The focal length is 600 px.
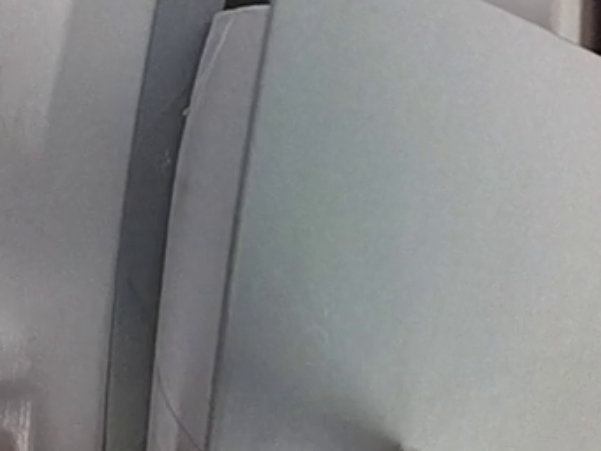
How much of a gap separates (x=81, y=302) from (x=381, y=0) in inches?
2.75

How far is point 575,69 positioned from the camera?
0.10 m

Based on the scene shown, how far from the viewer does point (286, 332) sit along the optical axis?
3.08 inches

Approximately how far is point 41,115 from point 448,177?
62 millimetres

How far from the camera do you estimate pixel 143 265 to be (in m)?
0.11

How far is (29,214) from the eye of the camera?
3.46 inches

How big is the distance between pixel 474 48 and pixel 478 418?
0.223 ft

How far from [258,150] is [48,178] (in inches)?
1.55

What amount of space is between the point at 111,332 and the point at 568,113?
0.300 feet

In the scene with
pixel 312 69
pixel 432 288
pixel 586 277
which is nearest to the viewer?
pixel 312 69

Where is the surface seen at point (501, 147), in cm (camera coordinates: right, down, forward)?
(3.2, -1.2, 9.1)

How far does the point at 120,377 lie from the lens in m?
0.11

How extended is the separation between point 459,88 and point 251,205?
0.117 ft

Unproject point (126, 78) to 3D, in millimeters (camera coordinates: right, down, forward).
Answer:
(-28, -23, 91)

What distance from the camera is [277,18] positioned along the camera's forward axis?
66 mm

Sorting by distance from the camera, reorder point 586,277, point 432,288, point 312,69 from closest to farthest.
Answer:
point 312,69 → point 432,288 → point 586,277

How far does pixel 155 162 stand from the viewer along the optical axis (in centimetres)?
10.0

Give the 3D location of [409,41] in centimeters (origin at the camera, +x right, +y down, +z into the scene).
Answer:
(1.5, -2.4, 7.6)

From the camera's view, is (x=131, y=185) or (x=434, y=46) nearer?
(x=434, y=46)

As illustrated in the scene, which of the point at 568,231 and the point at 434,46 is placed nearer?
the point at 434,46

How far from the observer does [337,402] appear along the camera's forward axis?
0.284 feet

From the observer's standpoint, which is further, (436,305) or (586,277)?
(586,277)

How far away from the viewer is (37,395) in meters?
0.10
